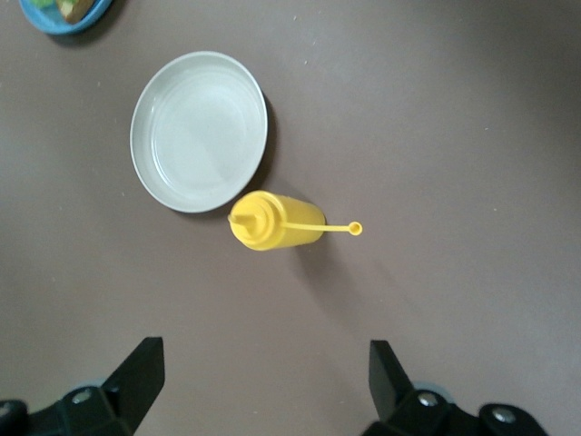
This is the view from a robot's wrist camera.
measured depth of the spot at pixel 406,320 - 14.5 in
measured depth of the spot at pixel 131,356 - 5.1 in
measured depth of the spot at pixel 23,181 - 22.2 in
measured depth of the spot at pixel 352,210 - 15.3 in
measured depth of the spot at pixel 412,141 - 14.7 in
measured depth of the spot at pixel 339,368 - 15.4 in
